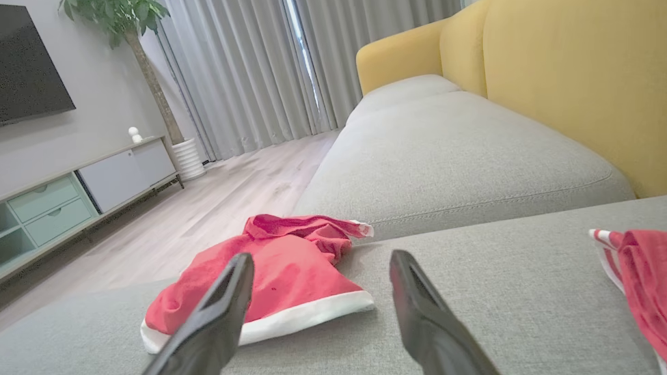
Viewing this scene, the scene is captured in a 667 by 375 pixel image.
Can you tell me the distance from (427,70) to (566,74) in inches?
76.85

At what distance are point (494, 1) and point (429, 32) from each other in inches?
50.94

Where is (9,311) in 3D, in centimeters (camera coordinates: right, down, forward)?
(-158.7, 59.2, 146.2)

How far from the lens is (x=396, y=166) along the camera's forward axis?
0.669m

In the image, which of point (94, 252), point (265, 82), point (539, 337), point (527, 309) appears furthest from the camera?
point (265, 82)

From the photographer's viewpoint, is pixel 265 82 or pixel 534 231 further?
pixel 265 82

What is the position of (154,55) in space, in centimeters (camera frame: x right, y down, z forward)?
(-182.3, -133.4, 351.9)

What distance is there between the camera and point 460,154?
633mm

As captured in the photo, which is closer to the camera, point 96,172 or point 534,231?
point 534,231

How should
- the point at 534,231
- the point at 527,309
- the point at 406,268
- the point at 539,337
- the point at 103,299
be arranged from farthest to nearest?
the point at 103,299
the point at 534,231
the point at 527,309
the point at 539,337
the point at 406,268

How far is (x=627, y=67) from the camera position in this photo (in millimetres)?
524

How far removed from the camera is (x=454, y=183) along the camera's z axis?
0.554m

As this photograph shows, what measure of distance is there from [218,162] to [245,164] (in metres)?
0.721

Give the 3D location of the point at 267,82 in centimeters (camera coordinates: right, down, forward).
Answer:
(-69.4, -108.8, 367.8)

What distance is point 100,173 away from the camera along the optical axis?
7.242 ft

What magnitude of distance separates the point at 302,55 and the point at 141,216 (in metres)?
2.188

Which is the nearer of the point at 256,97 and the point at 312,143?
the point at 312,143

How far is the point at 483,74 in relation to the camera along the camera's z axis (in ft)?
4.781

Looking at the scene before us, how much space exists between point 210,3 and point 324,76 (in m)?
1.336

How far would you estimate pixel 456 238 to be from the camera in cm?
36.1

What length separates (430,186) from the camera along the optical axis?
56.7 centimetres

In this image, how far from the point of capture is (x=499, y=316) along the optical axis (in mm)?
226

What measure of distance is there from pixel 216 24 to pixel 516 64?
3.328 m
